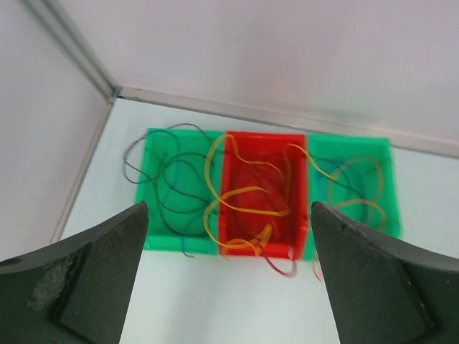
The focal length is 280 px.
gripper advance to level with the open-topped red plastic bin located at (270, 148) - 23.2 cm.
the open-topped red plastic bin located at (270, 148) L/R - Right.
